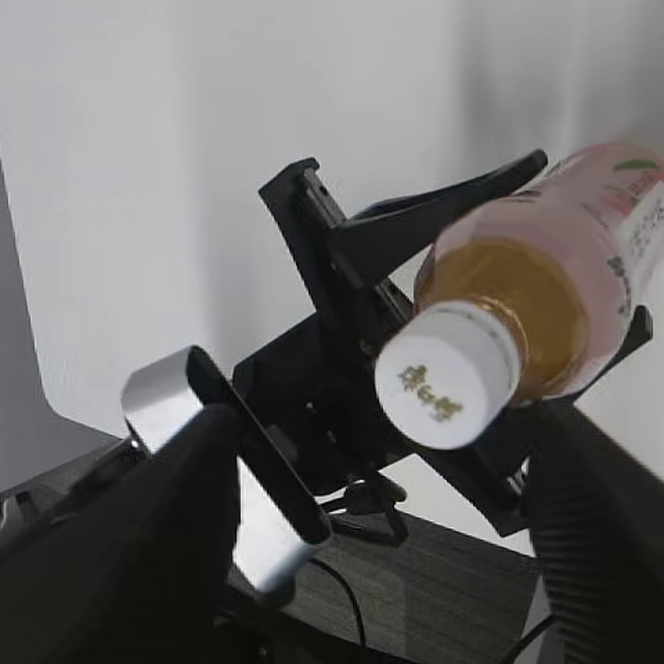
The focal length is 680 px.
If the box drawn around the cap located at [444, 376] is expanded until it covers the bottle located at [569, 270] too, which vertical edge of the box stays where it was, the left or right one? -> left
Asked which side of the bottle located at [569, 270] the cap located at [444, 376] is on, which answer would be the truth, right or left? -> left
